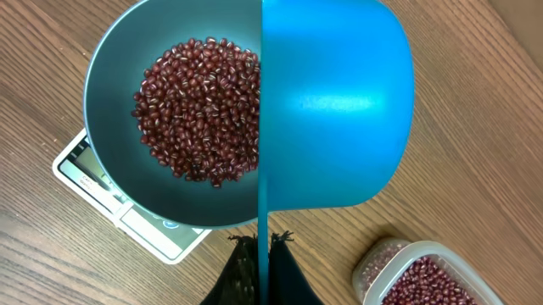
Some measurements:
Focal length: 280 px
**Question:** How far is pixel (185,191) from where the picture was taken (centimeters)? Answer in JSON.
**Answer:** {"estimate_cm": 22.9}

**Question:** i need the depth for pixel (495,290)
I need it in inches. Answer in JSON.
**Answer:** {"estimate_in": 14.6}

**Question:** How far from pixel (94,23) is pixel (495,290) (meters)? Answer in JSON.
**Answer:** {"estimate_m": 0.577}

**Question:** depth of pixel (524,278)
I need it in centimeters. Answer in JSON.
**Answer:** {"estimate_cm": 37.8}

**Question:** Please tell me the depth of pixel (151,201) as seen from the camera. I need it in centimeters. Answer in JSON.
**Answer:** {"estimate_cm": 19.4}

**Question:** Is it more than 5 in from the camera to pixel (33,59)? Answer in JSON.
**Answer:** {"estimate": true}

